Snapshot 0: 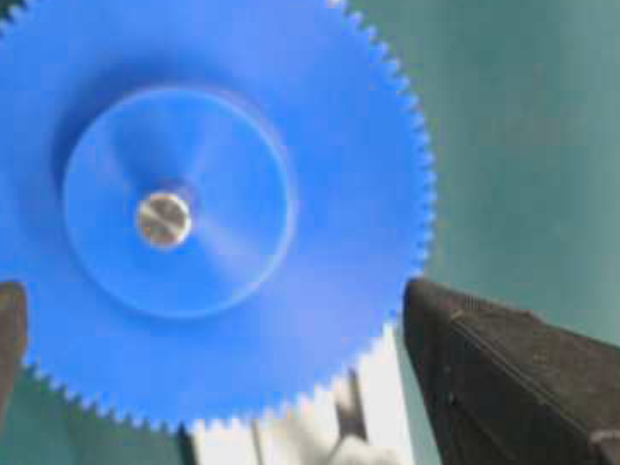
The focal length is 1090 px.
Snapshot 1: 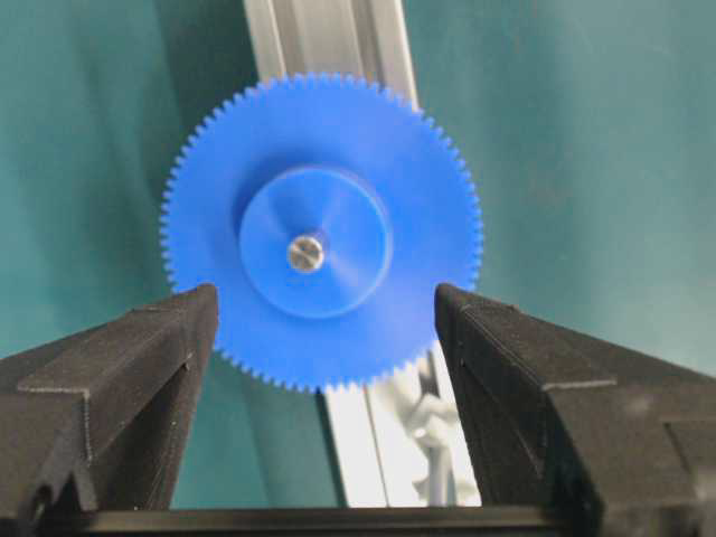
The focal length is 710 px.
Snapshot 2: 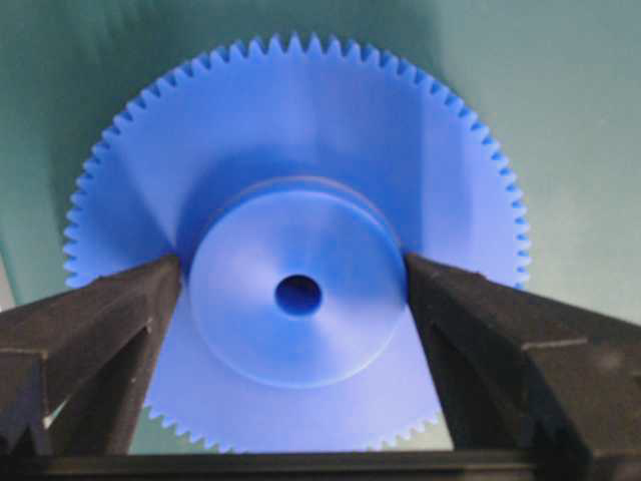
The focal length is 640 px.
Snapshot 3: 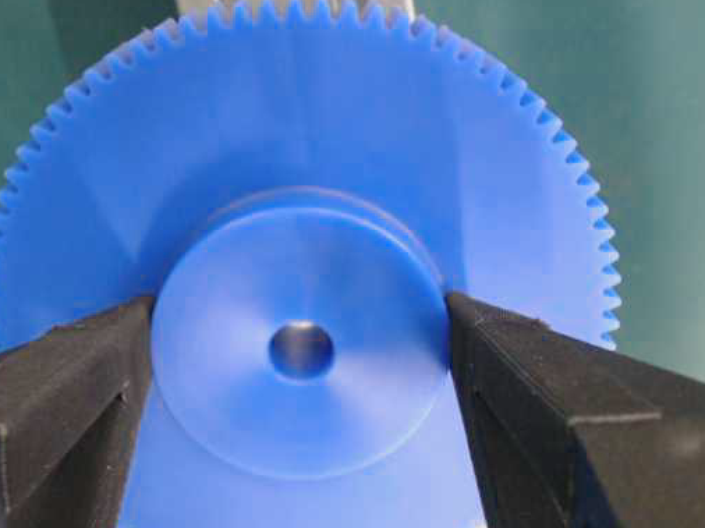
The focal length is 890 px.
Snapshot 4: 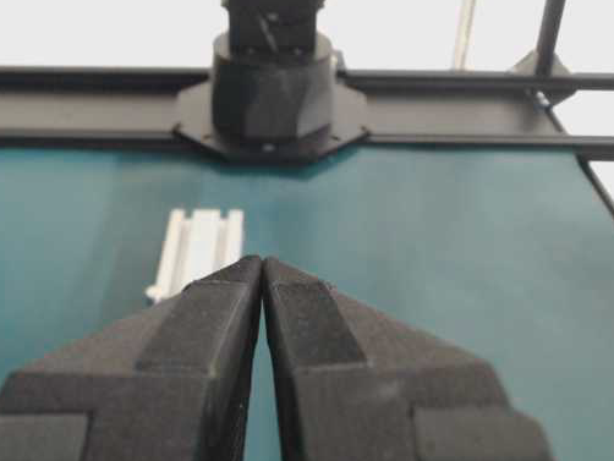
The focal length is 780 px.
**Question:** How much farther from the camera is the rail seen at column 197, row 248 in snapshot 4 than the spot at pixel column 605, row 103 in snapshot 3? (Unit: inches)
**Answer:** 13.9 inches.

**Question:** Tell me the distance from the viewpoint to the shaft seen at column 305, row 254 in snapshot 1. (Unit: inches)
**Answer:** Roughly 9.7 inches.

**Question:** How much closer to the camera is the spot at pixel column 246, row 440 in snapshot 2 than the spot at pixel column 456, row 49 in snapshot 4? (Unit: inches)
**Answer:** 54.0 inches.

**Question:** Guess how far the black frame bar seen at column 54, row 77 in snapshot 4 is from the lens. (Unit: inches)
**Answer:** Roughly 37.8 inches.

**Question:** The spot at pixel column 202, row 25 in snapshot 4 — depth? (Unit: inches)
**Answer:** Roughly 58.1 inches.

